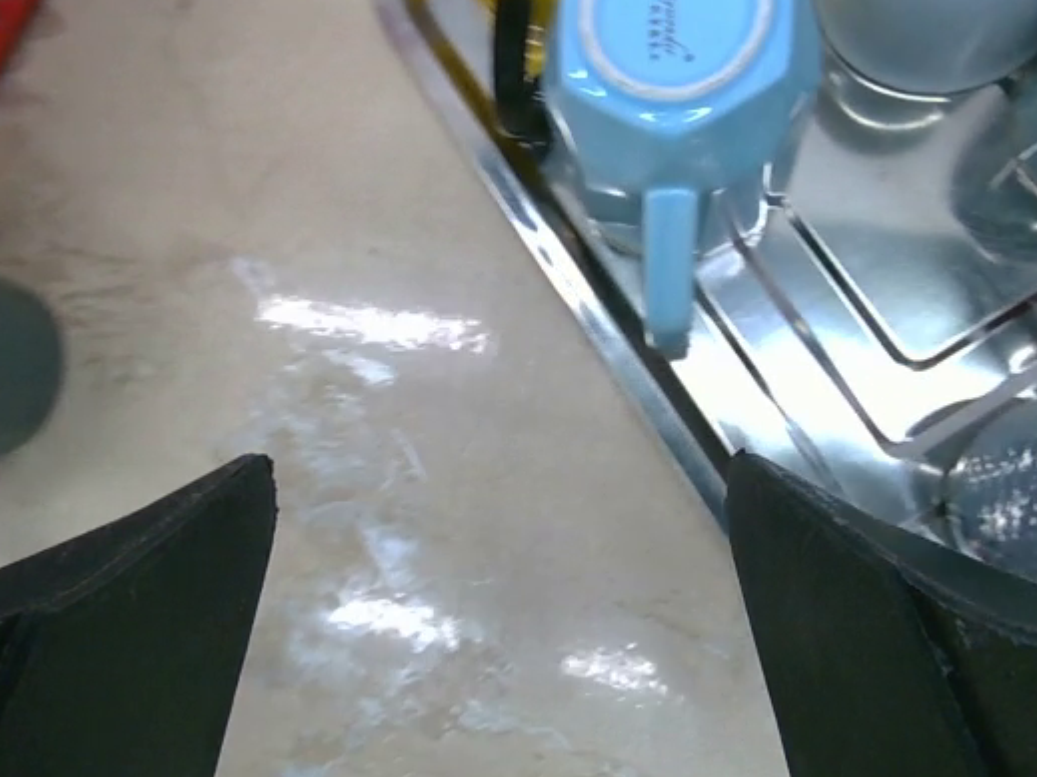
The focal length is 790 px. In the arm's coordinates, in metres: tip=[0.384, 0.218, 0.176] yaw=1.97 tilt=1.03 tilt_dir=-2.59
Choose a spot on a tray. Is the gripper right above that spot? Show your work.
Tray: at (892, 296)
Spot straight below the gripper: (604, 478)
Error right in the image ≈ 0.105 m
Error up in the image ≈ 0.064 m
Image right, in the arm's axes = (cos(yaw), sin(yaw)) = (cos(1.97), sin(1.97)) = (-0.389, 0.921)
Image up, in the arm's axes = (-sin(yaw), cos(yaw)) = (-0.921, -0.389)
Move = error right * image right + error up * image up = 0.105 * (-0.389, 0.921) + 0.064 * (-0.921, -0.389) = (-0.100, 0.072) m
Target = tip + move = (0.384, 0.218) + (-0.100, 0.072) = (0.284, 0.290) m
Length of the move = sqrt((-0.100)^2 + 0.072^2) = 0.123 m
Lined up (within 0.02 m)? 0.123 >= 0.02, so no
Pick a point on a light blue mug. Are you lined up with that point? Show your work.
Light blue mug: at (682, 70)
Spot straight below the gripper: (604, 478)
Error right in the image ≈ 0.036 m
Error up in the image ≈ 0.098 m
Image right, in the arm's axes = (cos(yaw), sin(yaw)) = (cos(1.97), sin(1.97)) = (-0.389, 0.921)
Image up, in the arm's axes = (-sin(yaw), cos(yaw)) = (-0.921, -0.389)
Move = error right * image right + error up * image up = 0.036 * (-0.389, 0.921) + 0.098 * (-0.921, -0.389) = (-0.104, -0.005) m
Target = tip + move = (0.384, 0.218) + (-0.104, -0.005) = (0.280, 0.213) m
Length of the move = sqrt((-0.104)^2 + (-0.005)^2) = 0.104 m
Lined up (within 0.02 m)? 0.104 >= 0.02, so no
